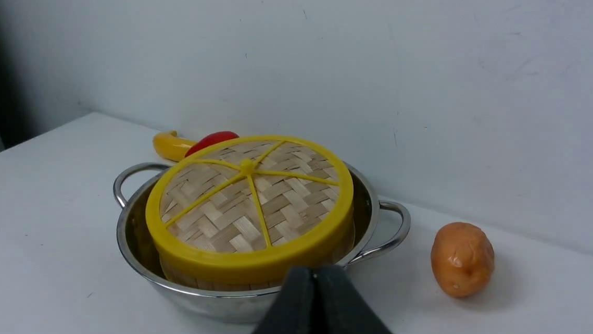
Query: Find the distance between the point at (125, 128) and the camera. (Unit: centimetres) Roughly is fine.
Result: 87
Query: How far apart, point to point, are the point at (26, 320) and the point at (397, 54) (centimetres)? Roughly is fine.
Result: 49
Query: Could you estimate how far the point at (201, 160) is from the camera (centimetres)? Roughly is fine.
Result: 54
Query: What is the depth value of the point at (248, 64) (centimetres)? Roughly is fine.
Result: 68
Query: From the camera, how far is the point at (38, 282) (centimetres)? Roughly is fine.
Result: 53
Query: What distance separates the point at (280, 17) from the camera (centimetres)? Roughly is fine.
Result: 61
